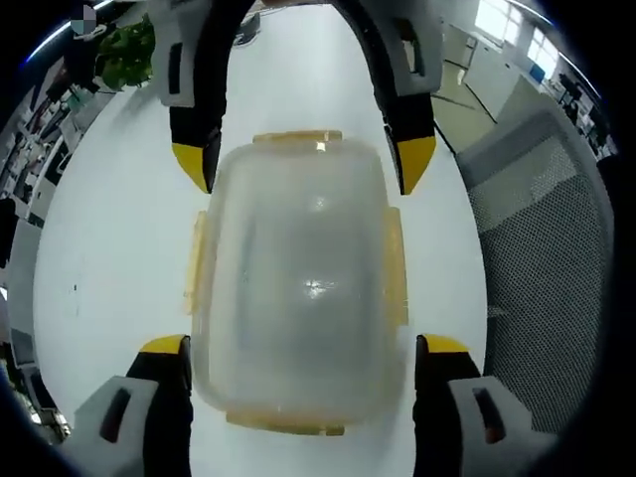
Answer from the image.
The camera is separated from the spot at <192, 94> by 7 centimeters.
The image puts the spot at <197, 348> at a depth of 14 centimeters.
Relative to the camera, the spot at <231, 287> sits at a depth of 16 centimeters.
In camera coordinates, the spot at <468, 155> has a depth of 20 centimeters.
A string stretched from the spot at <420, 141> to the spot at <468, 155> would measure 19 centimeters.
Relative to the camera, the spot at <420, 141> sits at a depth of 9 centimeters.
